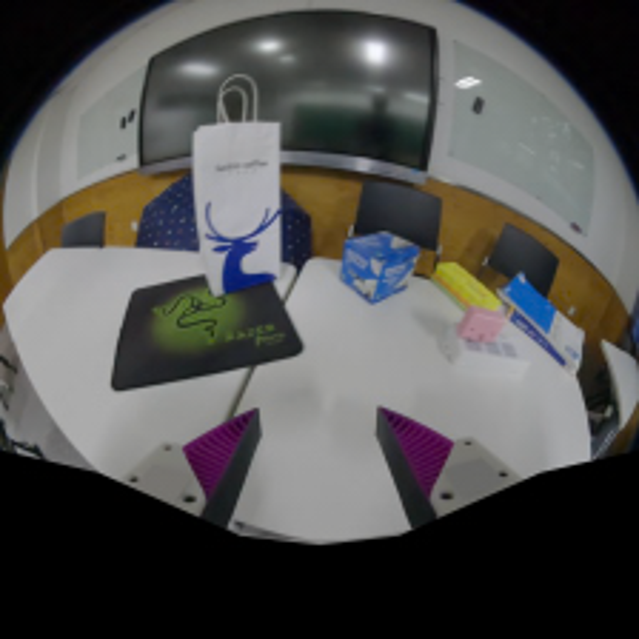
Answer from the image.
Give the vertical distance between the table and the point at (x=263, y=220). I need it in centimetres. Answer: about 12.2 cm
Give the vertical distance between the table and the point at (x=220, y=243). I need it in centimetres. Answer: about 10.0 cm
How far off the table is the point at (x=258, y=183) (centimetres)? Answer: about 18.5 cm
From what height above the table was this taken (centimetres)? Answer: about 25.7 cm
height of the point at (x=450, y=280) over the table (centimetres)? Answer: about 3.2 cm
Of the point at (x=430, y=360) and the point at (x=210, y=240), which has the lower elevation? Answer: the point at (x=430, y=360)
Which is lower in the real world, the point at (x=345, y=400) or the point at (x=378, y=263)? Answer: the point at (x=345, y=400)
